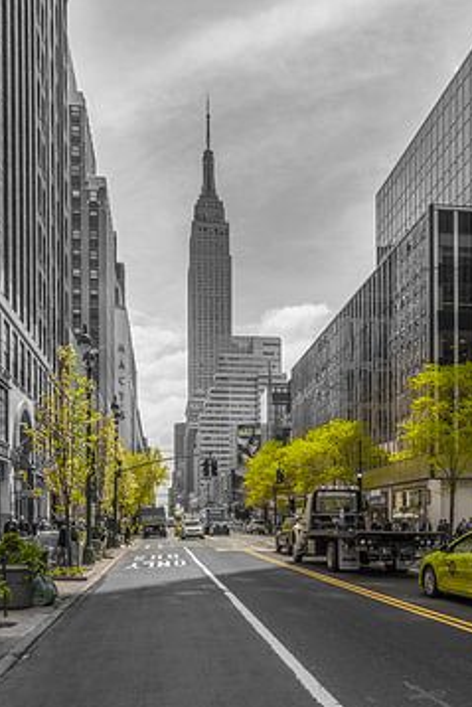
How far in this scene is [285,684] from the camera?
27.8ft

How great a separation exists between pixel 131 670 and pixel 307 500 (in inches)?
866

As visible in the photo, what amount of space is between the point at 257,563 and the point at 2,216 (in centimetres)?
3340

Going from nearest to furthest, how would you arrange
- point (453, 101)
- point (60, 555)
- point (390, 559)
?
point (390, 559) < point (60, 555) < point (453, 101)

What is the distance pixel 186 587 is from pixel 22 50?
5523 centimetres

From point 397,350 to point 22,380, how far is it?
30494 mm

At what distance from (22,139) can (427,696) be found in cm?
6299

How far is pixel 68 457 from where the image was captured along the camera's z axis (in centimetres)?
2993

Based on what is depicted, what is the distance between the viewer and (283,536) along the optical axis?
3907cm

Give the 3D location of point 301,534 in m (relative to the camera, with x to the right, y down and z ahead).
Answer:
(2.39, 6.64, 31.14)

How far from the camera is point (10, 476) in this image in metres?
57.9

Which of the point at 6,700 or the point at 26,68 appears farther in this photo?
the point at 26,68

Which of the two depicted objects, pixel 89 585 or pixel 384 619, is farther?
pixel 89 585

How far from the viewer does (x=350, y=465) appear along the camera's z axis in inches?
2824

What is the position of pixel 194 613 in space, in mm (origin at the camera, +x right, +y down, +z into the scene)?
(-766, 4769, 15554)

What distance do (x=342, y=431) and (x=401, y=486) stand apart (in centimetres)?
707

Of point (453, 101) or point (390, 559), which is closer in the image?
point (390, 559)

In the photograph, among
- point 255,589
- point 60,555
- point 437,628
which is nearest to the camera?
point 437,628

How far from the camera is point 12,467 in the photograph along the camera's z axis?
191ft

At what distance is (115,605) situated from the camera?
1798 centimetres

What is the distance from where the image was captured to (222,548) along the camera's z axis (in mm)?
52384

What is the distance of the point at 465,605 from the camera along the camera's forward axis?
1571cm

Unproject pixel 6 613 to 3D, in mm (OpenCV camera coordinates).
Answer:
(-4195, 4767, 15741)
